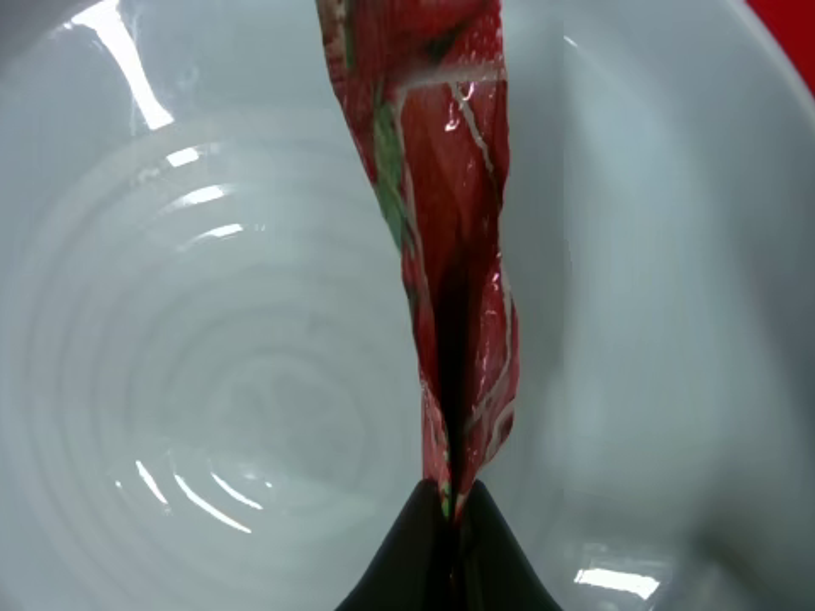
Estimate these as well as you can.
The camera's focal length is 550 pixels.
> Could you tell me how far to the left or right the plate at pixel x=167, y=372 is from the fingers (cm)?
5.2 cm left
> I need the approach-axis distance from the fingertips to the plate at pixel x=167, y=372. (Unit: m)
0.015 m
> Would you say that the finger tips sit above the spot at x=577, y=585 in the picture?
yes
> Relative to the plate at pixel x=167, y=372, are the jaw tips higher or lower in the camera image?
lower
